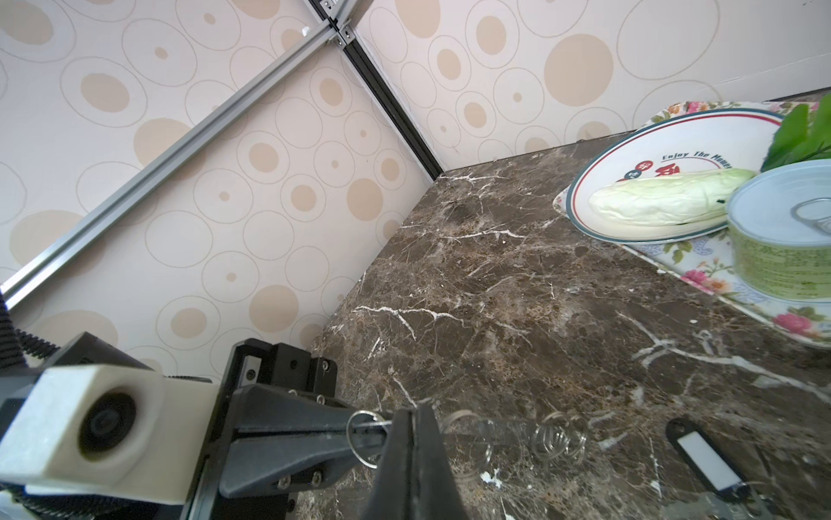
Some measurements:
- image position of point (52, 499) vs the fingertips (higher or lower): lower
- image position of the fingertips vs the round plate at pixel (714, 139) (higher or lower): lower
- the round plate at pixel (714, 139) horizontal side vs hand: right
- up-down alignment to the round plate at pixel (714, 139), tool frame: up: 0.052 m
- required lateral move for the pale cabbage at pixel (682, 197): right
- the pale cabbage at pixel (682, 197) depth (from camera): 0.268 m
